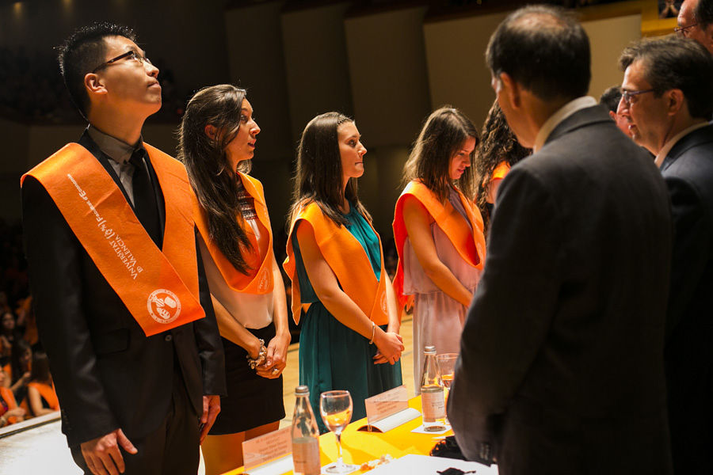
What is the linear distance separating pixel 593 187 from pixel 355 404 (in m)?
1.63

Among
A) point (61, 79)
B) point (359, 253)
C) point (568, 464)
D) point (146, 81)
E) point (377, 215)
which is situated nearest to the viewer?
point (568, 464)

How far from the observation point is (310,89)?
9.77 m

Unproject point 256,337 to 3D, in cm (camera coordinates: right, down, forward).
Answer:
(-33, 33, 224)

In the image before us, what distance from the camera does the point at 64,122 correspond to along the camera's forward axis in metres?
7.28

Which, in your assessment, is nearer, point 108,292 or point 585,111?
point 585,111

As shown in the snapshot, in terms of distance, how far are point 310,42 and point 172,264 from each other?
27.3ft

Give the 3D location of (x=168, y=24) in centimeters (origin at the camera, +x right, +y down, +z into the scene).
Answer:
(-271, -306, 994)

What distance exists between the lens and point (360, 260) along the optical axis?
249 centimetres

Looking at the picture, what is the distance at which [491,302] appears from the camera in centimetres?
104

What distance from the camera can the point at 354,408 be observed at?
2441 mm

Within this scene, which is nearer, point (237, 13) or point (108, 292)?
point (108, 292)

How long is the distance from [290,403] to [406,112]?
4967 mm

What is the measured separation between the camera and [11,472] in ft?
11.2

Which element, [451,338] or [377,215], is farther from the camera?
[377,215]

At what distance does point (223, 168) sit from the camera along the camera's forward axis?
2273 millimetres

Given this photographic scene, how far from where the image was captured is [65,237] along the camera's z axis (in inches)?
60.6

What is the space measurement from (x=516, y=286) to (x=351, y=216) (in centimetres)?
162

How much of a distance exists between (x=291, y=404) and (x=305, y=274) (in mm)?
2723

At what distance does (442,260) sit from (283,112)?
797cm

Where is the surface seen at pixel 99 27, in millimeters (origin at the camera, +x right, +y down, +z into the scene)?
(-649, -531, 1742)

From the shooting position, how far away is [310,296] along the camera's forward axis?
2.52 metres

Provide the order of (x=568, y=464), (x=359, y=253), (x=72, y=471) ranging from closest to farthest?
(x=568, y=464), (x=359, y=253), (x=72, y=471)
